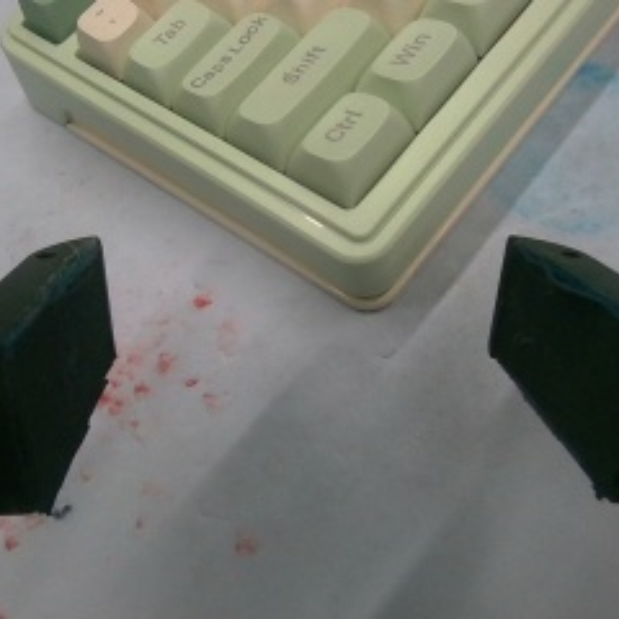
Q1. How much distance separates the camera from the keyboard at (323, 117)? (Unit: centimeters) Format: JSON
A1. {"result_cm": 11.8}

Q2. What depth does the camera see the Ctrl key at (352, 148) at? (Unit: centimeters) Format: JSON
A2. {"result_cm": 11.1}

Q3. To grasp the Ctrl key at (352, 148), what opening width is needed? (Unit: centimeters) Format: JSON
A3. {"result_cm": 2.2}

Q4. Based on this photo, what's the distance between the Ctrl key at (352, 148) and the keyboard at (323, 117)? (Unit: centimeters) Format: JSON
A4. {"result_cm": 1.2}

